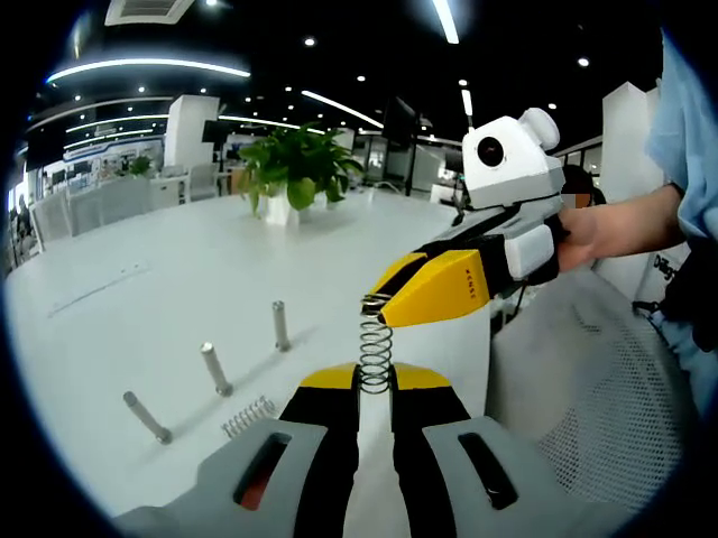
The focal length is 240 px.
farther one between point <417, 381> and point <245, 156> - point <245, 156>
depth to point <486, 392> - 0.203 meters
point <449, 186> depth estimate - 5.082 meters
